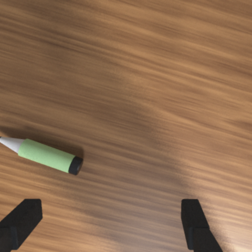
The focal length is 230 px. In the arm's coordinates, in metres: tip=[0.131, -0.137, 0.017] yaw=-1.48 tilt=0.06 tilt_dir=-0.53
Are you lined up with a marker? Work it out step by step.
Marker: pixel (43, 154)
Going straight down, the gripper lands at: (124, 159)
Error right in the picture ≈ -0.073 m
Error up in the picture ≈ 0.010 m
Picture right, in the arm's axes = (cos(yaw), sin(yaw)) = (cos(-1.48), sin(-1.48)) = (0.091, -0.996)
Picture up, in the arm's axes = (-sin(yaw), cos(yaw)) = (0.996, 0.091)
Move = error right × picture right + error up × picture up = -0.073 × (0.091, -0.996) + 0.010 × (0.996, 0.091) = (0.003, 0.074) m
New position = tip + move = (0.131, -0.137) + (0.003, 0.074) = (0.134, -0.063) m
Length of the move = √(0.003² + 0.074²) = 0.074 m
Lined up (within 0.02 m)? 0.074 ≥ 0.02, so no
